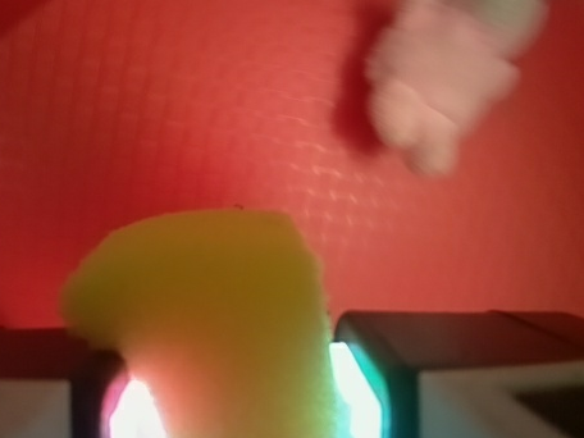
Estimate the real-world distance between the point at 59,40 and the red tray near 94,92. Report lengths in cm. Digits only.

2.2

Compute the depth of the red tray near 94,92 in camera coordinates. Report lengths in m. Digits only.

0.141

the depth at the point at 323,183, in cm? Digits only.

16.5

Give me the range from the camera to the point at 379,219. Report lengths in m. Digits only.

0.173

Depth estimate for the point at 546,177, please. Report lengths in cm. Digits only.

18.4

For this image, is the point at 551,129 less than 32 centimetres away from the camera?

yes

